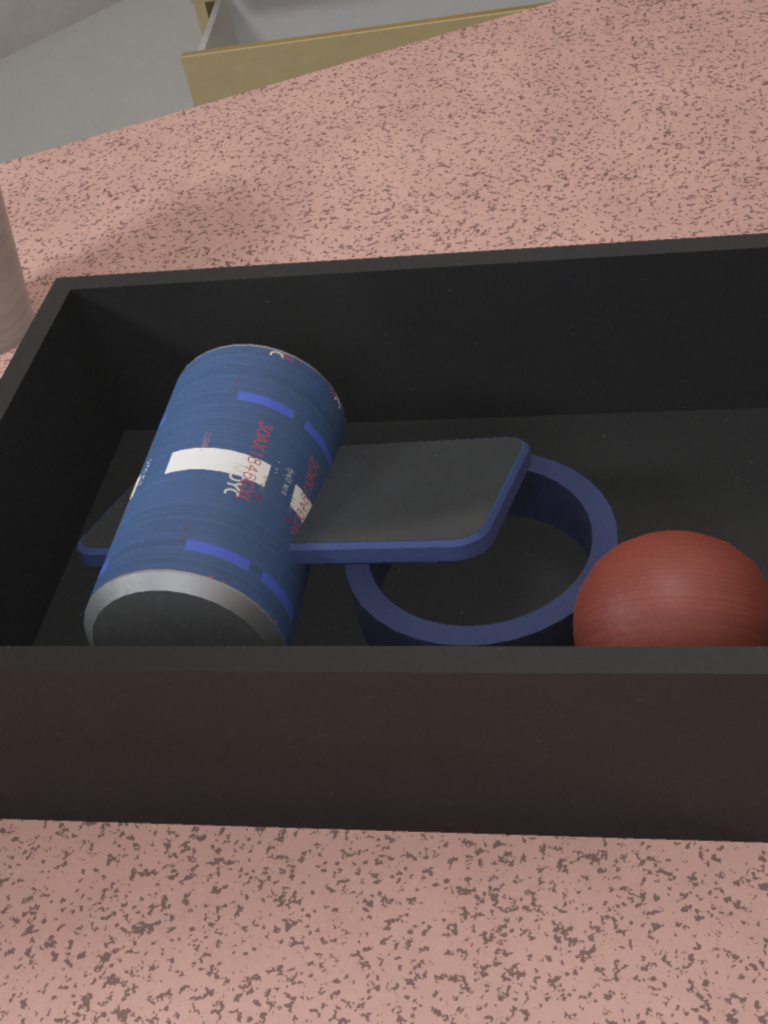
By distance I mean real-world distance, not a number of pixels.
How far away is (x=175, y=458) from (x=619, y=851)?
0.620ft

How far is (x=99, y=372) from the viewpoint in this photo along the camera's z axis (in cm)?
55.4

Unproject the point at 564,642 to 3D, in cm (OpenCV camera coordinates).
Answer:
(5.8, 4.2, 43.5)

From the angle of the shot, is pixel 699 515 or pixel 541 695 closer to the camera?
pixel 541 695

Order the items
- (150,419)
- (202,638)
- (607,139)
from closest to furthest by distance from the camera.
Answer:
(202,638), (150,419), (607,139)

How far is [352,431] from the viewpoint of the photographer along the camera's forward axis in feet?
1.812

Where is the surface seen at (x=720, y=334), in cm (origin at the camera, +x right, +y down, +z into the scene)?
(12.3, -6.5, 50.1)

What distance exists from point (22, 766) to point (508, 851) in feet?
0.492

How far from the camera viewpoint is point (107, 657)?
382 mm

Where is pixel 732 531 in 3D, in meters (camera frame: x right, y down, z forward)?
(0.122, 0.007, 0.477)

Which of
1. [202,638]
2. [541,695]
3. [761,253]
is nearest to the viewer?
[541,695]

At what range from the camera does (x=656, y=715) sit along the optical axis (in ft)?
1.172

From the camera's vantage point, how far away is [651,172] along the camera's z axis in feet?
2.180

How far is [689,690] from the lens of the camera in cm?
34.8

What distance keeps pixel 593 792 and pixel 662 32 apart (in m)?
0.531

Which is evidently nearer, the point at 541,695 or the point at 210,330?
the point at 541,695

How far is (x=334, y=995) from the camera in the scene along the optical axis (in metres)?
0.378

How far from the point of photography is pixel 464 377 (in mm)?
532

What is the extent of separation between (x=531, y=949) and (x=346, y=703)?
0.086 metres

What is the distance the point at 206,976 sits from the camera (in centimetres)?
38.9

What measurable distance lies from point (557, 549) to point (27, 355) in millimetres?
206

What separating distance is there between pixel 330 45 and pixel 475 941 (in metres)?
1.313
